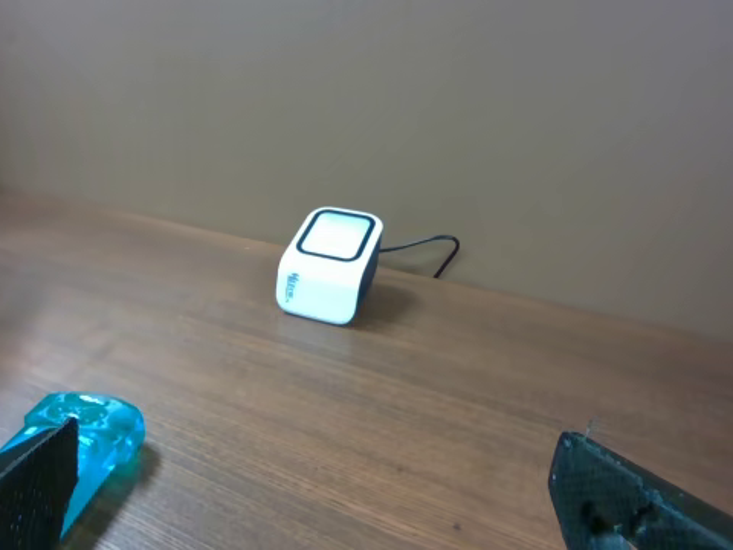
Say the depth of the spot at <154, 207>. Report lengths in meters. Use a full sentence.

The depth of the spot at <154, 207> is 0.753 meters.

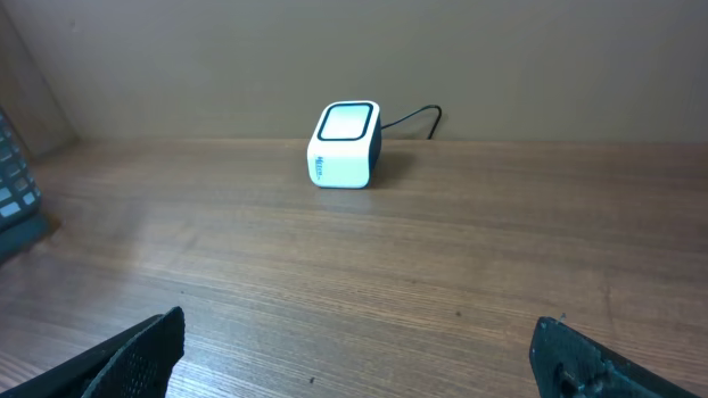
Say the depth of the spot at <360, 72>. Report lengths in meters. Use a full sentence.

The depth of the spot at <360, 72> is 0.603 meters.

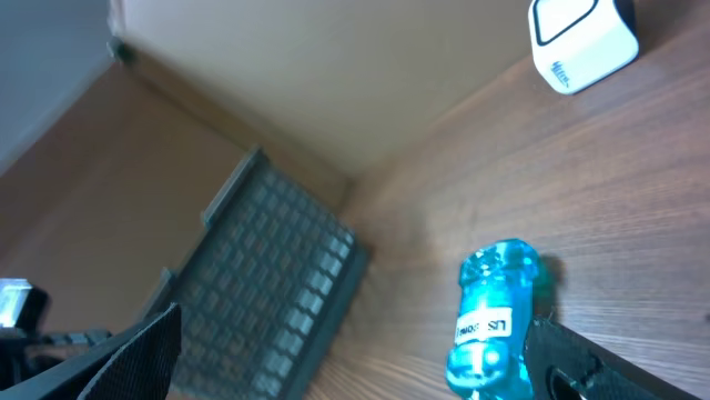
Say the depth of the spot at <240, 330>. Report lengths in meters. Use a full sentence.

The depth of the spot at <240, 330> is 0.541 meters.

